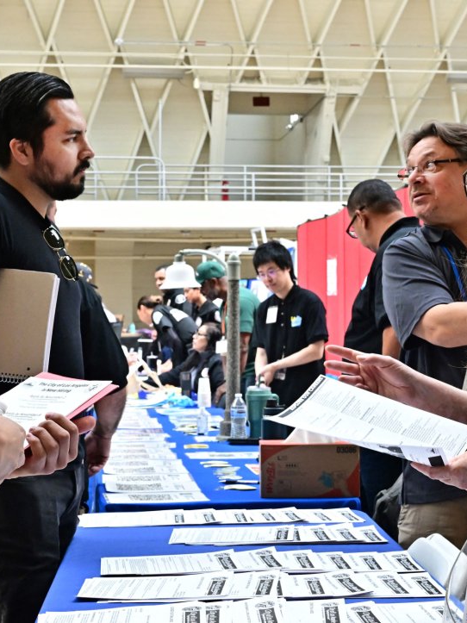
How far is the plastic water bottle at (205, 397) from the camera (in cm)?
430.5
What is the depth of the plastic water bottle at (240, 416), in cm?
364.1
